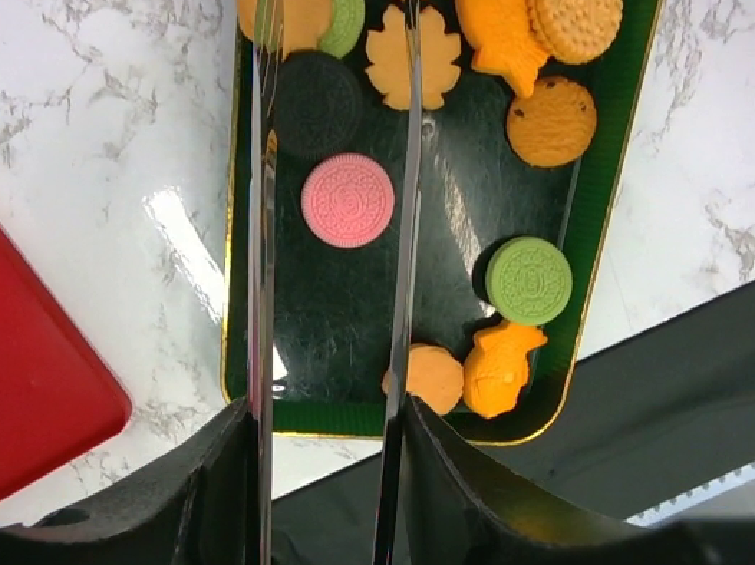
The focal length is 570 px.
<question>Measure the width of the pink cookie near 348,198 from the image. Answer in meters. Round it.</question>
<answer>0.04</answer>
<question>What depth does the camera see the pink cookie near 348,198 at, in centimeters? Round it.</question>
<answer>27</answer>
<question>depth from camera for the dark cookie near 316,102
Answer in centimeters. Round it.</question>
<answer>25</answer>
